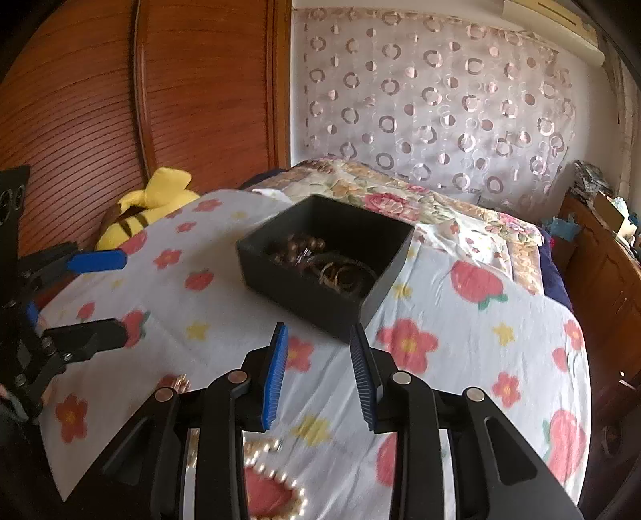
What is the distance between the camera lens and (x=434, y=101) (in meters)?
1.35

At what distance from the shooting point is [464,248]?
772mm

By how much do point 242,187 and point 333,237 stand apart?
95.4cm

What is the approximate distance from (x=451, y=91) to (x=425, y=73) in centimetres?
23.2

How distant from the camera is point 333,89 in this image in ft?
5.39

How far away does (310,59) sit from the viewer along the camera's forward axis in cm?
153.2

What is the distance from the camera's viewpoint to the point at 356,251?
281mm

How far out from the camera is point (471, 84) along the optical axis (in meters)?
1.12

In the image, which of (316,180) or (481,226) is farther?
(316,180)

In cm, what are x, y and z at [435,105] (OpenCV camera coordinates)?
(85.4, -121.2, 137.6)

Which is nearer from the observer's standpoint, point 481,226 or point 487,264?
point 487,264

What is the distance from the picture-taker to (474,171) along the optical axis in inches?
59.78

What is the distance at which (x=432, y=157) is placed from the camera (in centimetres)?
163.5

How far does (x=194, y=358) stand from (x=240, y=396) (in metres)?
0.14

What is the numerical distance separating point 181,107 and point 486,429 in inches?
41.39

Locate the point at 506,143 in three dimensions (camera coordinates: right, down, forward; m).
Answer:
(1.374, -0.927, 1.242)

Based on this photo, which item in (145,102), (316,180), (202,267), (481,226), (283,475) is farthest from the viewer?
(316,180)
